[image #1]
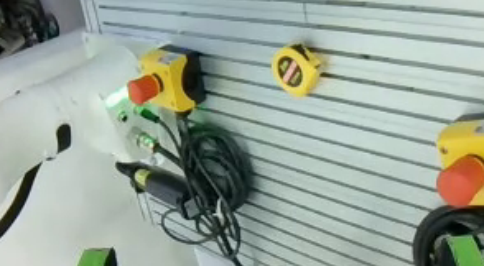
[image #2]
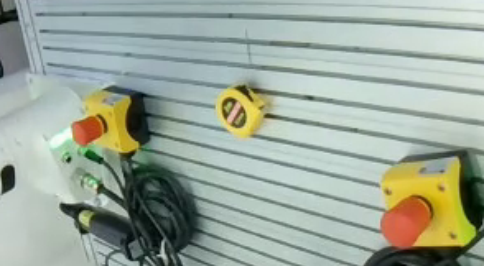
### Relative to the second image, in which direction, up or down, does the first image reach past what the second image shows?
down

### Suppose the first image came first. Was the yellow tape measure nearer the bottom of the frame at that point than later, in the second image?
no

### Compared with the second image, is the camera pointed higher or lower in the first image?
lower

